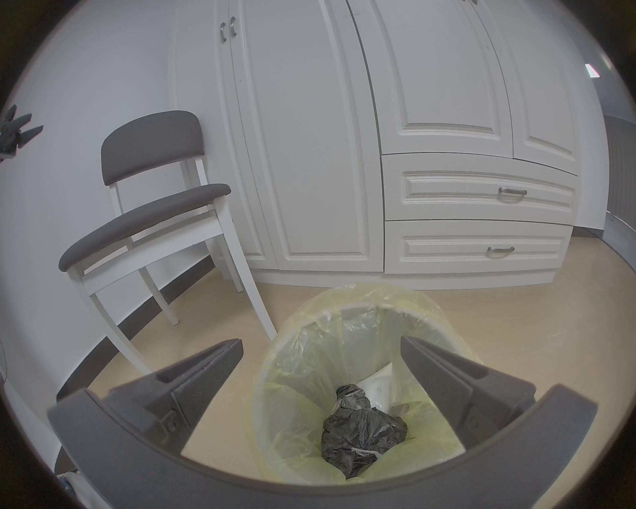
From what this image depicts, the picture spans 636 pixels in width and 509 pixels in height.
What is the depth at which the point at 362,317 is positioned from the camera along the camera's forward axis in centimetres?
22.8

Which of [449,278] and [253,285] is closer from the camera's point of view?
[253,285]

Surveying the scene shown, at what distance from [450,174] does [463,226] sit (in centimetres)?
15.7

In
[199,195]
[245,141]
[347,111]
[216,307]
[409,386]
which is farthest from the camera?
[216,307]

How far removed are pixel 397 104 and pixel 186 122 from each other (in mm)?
680

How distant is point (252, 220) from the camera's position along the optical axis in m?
0.613

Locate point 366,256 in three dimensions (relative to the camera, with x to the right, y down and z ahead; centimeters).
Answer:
(16.1, 0.6, 55.1)

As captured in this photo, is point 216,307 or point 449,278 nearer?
point 449,278

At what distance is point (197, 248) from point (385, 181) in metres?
1.038

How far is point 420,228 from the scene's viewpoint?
1.487 feet

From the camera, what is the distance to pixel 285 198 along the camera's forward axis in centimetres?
53.4

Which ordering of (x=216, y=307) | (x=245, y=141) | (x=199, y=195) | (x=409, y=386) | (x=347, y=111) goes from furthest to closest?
(x=216, y=307)
(x=245, y=141)
(x=347, y=111)
(x=199, y=195)
(x=409, y=386)

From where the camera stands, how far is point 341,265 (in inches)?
23.46

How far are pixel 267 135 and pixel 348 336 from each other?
1.846ft

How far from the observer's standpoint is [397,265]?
1.741ft

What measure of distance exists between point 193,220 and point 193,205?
0.038 meters

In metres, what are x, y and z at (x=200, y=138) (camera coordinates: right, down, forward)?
(-0.422, -0.417, 0.469)

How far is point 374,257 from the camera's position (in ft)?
1.786

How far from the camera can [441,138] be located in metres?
0.325

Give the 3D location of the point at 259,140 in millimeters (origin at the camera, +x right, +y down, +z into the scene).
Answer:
(-180, -358, 460)

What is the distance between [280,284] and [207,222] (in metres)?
0.498

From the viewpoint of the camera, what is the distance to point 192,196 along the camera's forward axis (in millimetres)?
244

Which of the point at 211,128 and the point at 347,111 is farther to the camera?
the point at 211,128
